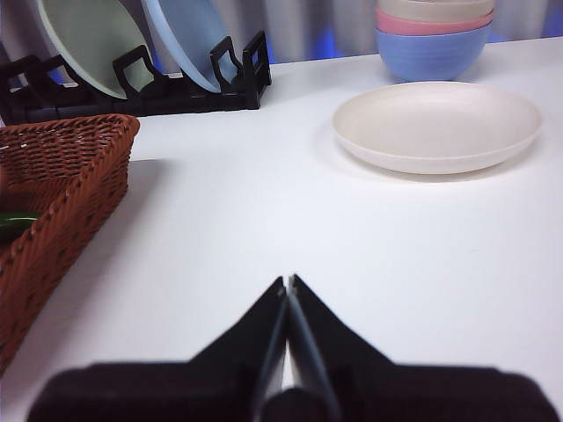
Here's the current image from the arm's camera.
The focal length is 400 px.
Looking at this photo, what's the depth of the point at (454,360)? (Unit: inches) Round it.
8 inches.
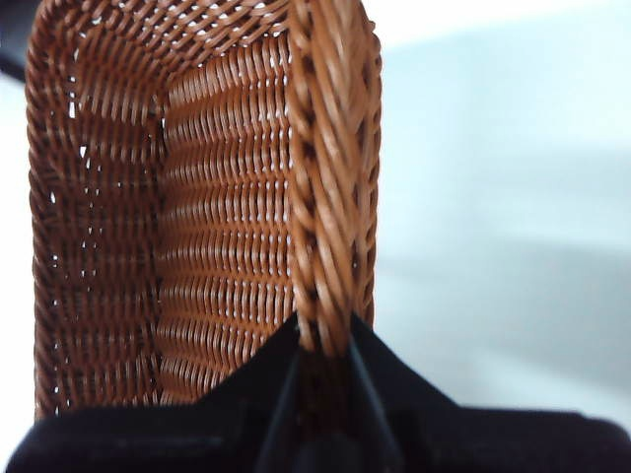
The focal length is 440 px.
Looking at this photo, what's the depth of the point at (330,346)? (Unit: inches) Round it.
4 inches.
